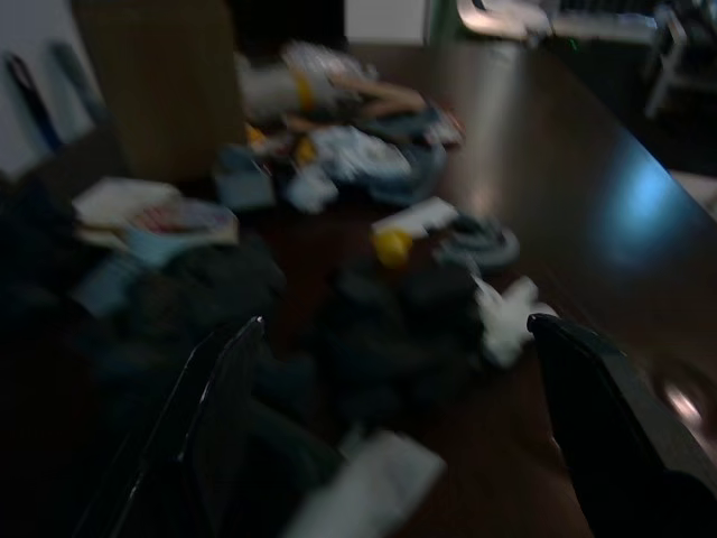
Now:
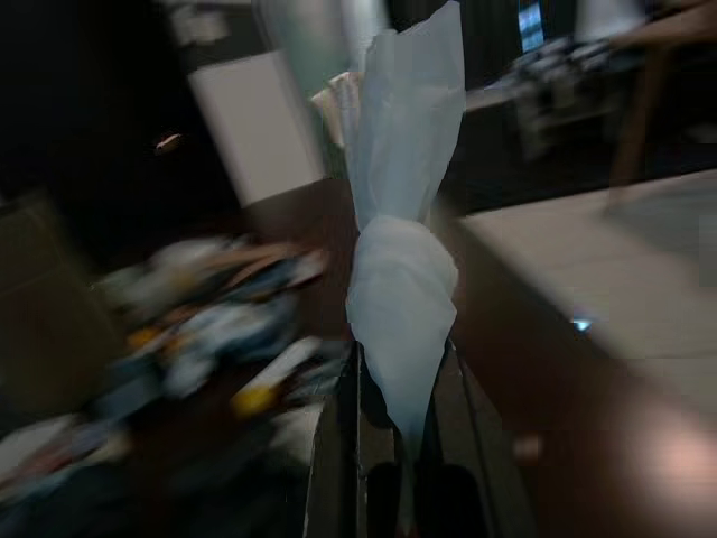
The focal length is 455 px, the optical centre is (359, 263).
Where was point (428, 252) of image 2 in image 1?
moved
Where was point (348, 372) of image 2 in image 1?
on the gripper
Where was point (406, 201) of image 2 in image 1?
moved
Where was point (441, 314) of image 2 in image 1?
moved
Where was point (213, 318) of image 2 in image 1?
[354, 140]
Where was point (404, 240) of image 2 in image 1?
moved
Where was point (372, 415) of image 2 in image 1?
on the gripper
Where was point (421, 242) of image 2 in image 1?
moved
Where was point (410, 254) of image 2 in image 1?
moved
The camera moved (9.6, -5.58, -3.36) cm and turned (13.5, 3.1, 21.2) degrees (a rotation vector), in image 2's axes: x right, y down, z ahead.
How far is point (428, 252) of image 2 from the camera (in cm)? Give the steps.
Match in image 1: it moved, so can't triangulate
Depth ≈ 9.1 cm
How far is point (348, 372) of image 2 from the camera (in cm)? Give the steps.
Match in image 1: it moves with the camera, so can't triangulate
Depth ≈ 8.6 cm
